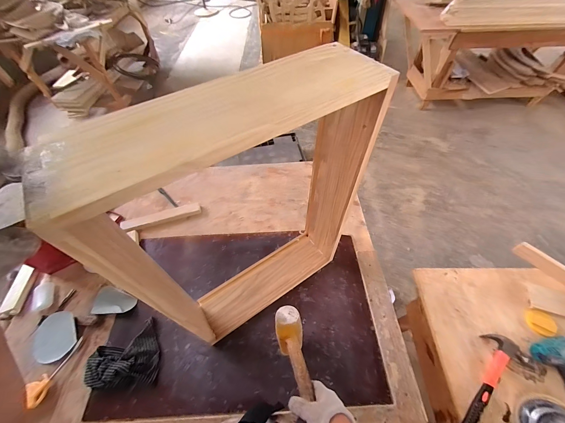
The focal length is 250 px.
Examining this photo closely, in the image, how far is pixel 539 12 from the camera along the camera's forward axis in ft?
5.54

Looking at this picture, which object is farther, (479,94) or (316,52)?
(479,94)

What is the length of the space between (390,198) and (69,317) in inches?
71.13

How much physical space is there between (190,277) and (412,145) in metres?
2.08

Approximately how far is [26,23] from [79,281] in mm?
2177

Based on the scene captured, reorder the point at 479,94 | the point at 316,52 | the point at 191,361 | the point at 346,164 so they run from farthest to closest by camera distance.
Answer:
the point at 479,94 → the point at 191,361 → the point at 346,164 → the point at 316,52

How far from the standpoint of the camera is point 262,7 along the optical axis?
2.26 meters

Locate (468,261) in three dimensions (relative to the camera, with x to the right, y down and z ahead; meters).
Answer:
(1.182, 0.318, 1.564)

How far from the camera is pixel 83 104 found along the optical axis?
2.06 metres

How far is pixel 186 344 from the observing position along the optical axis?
24.32 inches

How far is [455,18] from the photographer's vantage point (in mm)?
1685

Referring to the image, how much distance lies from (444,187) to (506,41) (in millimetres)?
1229

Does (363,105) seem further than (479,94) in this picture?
No

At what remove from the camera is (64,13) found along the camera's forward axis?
74.49 inches

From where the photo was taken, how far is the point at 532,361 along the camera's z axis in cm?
61.2

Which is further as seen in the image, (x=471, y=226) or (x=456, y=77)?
(x=456, y=77)

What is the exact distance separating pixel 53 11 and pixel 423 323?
299.9cm

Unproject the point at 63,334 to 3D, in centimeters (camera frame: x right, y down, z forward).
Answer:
(-55.1, 31.1, 61.7)

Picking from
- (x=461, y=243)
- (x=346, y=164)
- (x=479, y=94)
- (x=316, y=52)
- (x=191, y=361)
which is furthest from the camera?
(x=479, y=94)

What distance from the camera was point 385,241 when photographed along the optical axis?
1.62m

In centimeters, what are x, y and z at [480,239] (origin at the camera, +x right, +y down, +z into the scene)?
(133.8, 18.8, 165.6)

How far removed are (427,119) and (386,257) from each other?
60.68 inches

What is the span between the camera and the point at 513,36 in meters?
1.85
